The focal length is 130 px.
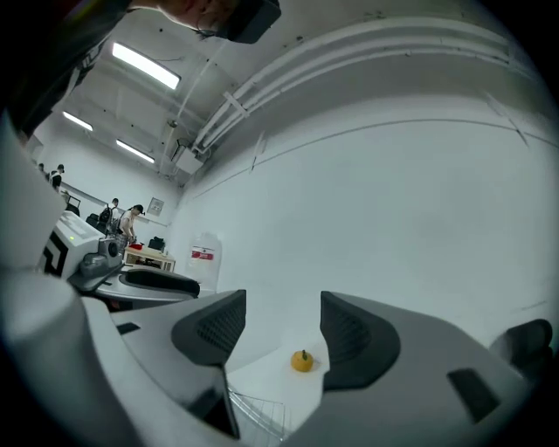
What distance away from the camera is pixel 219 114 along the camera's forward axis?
136.8 cm

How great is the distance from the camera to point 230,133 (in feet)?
7.656

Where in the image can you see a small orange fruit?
(302, 360)

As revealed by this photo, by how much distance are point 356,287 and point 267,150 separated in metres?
1.459

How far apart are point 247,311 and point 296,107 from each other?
220.8 cm

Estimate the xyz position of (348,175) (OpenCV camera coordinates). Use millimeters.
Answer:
(390, -296, 696)

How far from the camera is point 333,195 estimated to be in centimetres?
71.6

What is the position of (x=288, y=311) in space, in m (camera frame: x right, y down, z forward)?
(0.040, 0.454, 0.635)

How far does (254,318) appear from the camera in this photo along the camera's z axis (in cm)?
73.6

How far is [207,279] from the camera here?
104.0 centimetres

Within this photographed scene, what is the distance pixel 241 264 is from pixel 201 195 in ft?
6.275

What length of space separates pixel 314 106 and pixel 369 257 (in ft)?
5.289

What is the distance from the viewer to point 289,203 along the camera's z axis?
89.3 centimetres

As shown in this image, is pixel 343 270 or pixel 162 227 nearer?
pixel 343 270

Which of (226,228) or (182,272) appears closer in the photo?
(226,228)

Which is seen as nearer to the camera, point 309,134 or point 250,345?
point 250,345

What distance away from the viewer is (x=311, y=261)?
2.188ft

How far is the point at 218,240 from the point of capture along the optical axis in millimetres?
1259
